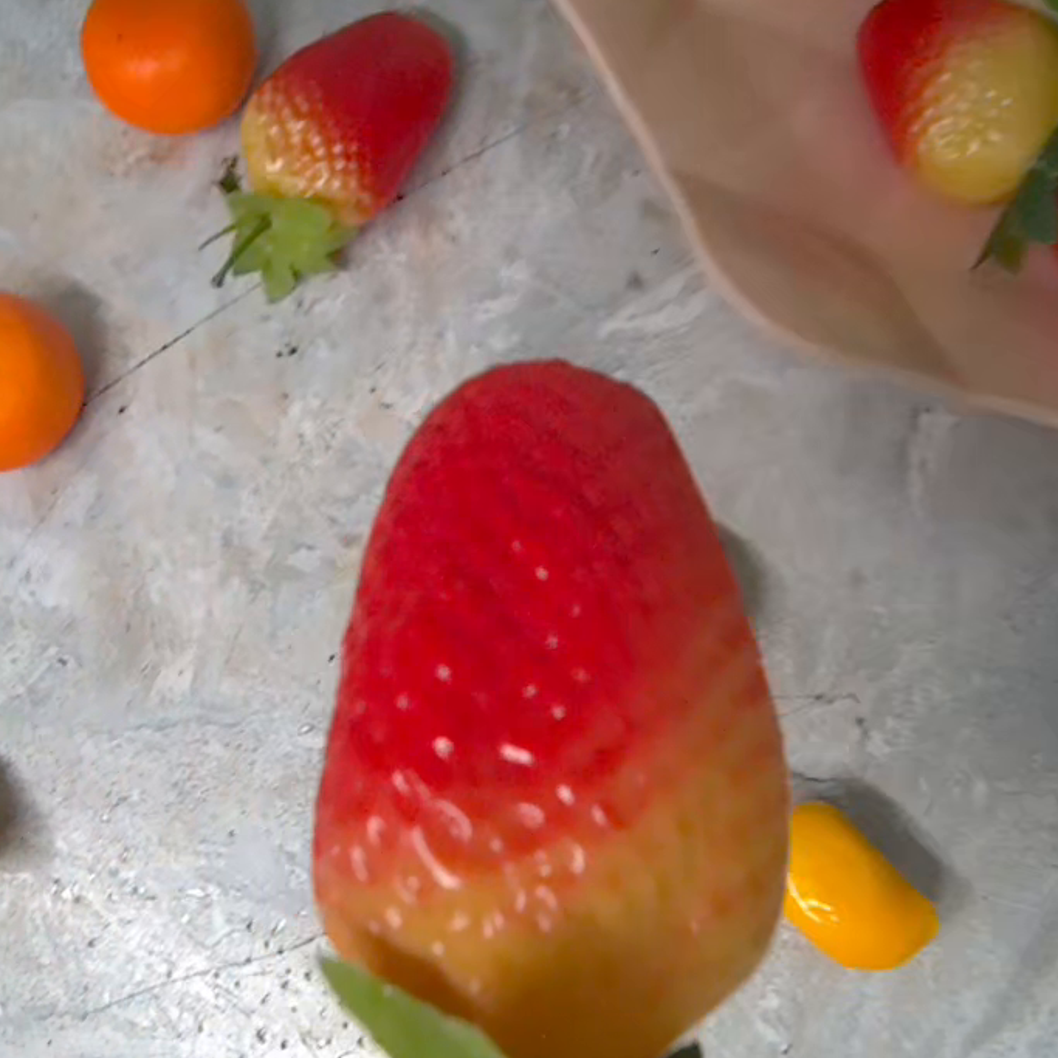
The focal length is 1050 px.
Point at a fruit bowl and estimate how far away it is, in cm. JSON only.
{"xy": [717, 33], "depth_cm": 23.3}
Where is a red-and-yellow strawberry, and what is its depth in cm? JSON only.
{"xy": [976, 84], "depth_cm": 21.5}
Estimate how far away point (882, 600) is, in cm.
24.3
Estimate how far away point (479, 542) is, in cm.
9.4
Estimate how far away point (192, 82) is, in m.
0.261
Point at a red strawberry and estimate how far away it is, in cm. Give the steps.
Location: (335, 123)
Endpoints: (245, 107), (397, 194)
Span in pixels = sqrt((397 - 245)^2 + (194 - 107)^2) = 175 px
Actual span: about 4.0 cm
Distance = focal length * actual span / span in pixels = 1050 * 4.0 / 175 = 24.0 cm
